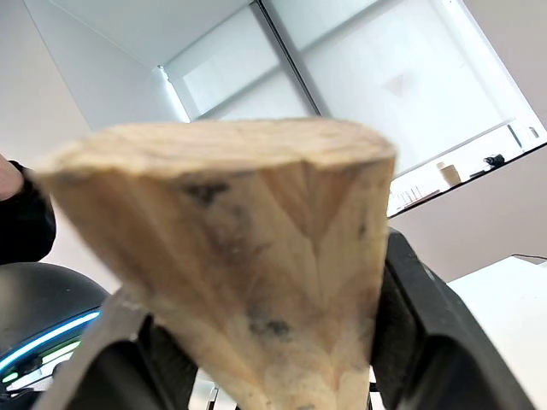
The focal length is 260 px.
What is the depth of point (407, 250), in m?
0.064
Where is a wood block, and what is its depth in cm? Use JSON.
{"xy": [230, 222], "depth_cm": 4.7}
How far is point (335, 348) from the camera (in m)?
0.061
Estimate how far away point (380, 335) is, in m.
0.061
